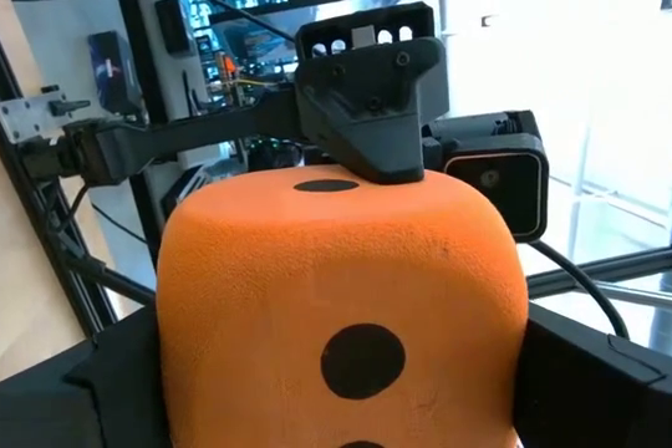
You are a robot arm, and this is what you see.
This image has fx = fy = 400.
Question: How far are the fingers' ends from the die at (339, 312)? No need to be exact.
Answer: roughly 0.04 m

